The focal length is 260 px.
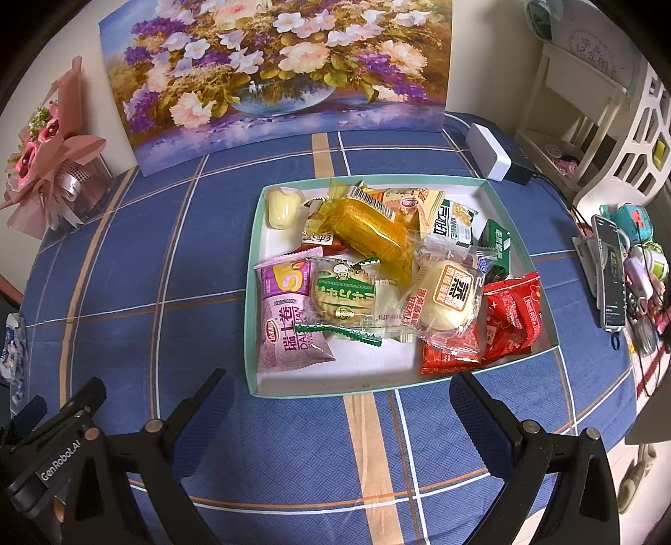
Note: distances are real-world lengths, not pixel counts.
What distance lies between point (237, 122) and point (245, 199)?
6.85 inches

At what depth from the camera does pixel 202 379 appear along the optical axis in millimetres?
216

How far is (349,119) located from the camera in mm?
366

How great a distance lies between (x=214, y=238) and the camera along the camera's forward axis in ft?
0.94

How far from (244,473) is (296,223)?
0.27m

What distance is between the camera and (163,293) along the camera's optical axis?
0.26 m

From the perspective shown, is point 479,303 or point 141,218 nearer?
point 479,303

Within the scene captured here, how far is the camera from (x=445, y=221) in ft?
0.82

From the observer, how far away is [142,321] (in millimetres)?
242

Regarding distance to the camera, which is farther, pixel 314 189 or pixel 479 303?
pixel 314 189

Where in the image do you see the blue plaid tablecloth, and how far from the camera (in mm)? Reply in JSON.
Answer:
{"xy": [176, 260], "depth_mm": 277}

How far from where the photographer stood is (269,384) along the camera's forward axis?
209mm

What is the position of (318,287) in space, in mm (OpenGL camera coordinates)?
(-16, 6, -198)

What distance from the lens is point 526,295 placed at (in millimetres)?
185

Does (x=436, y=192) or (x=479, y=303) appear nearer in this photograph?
(x=479, y=303)

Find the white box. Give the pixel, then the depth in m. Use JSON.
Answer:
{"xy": [488, 151], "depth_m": 0.307}

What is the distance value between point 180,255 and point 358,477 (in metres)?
0.31

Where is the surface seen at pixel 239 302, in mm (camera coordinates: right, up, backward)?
(-103, -8, -250)

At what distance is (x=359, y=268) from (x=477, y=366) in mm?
137

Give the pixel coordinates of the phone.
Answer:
(610, 276)

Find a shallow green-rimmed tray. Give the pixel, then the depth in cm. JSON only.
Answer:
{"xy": [377, 370], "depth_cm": 21.5}
